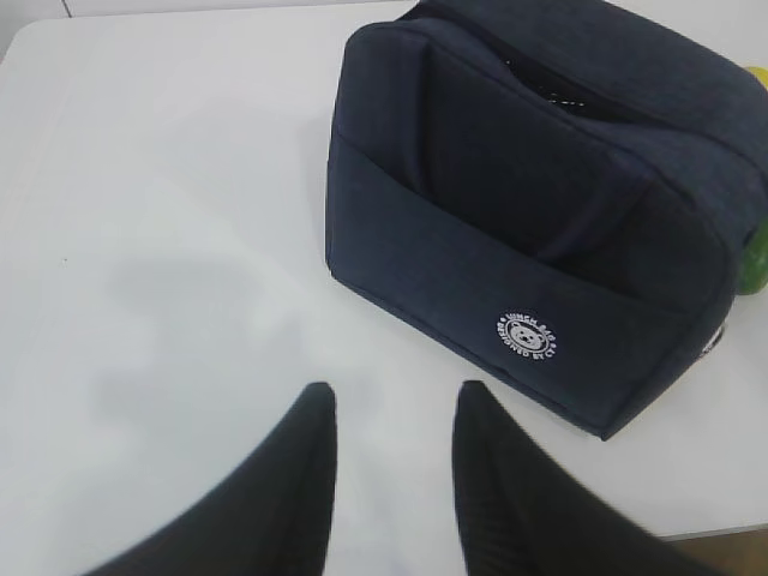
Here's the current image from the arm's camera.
- Left/right offset of the bag near [540, 204] with respect to the end effector (centimetres)? Answer in JSON. Use signs: + is left.
- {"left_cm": -4.4}
- How far is the bag near [540, 204] beyond where the jaws currently end, along the gripper axis (centimetres)? Answer in JSON.
- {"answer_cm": 7.4}
